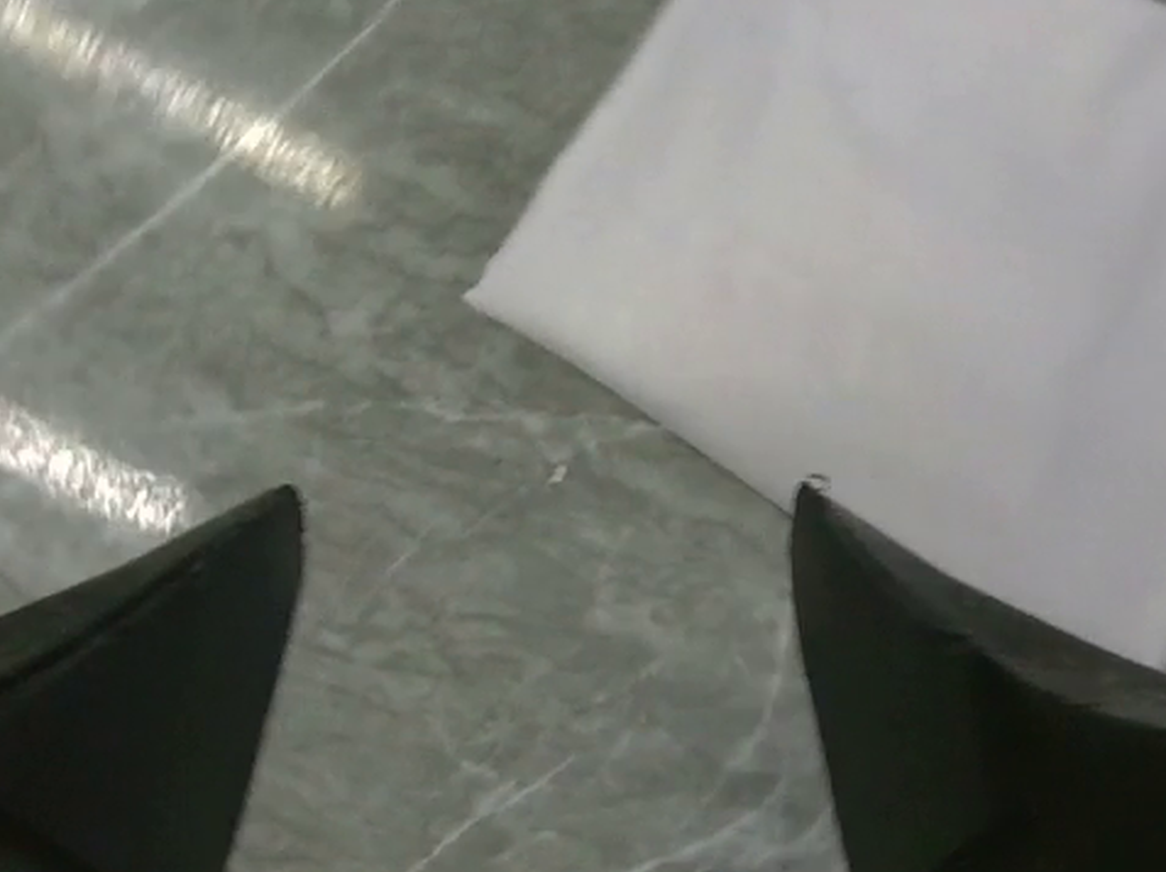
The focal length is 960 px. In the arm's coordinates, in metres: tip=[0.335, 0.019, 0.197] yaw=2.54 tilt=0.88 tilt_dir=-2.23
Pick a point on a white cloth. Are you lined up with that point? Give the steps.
White cloth: pixel (925, 218)
Spot straight below the gripper: (530, 451)
Error right in the image ~ 0.130 m
Error up in the image ~ 0.077 m
Image right, in the arm's axes = (cos(yaw), sin(yaw)) = (cos(2.54), sin(2.54)) = (-0.824, 0.566)
Image up, in the arm's axes = (-sin(yaw), cos(yaw)) = (-0.566, -0.824)
Move = error right * image right + error up * image up = 0.130 * (-0.824, 0.566) + 0.077 * (-0.566, -0.824) = (-0.151, 0.010) m
Goal = tip + move = (0.335, 0.019) + (-0.151, 0.010) = (0.184, 0.029) m
Length of the move = sqrt((-0.151)**2 + 0.010**2) = 0.151 m
Lined up (within 0.02 m)? 0.151 >= 0.02, so no
